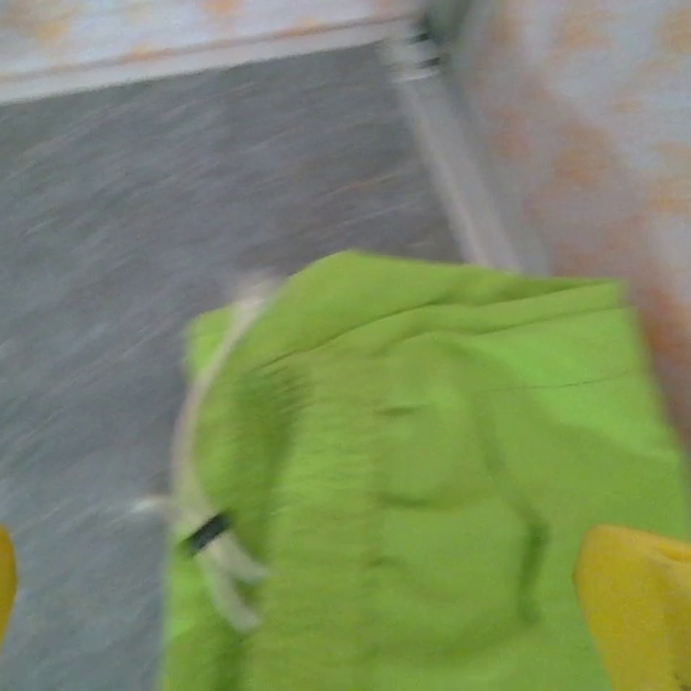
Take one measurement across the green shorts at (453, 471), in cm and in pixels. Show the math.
Physical size ≈ 27.1 cm
Opposite edges: (182, 471), (690, 471)
Size in pixels = 690 - 182 = 508 px
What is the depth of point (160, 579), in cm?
33.6
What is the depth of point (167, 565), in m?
0.339
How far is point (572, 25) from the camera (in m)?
0.390
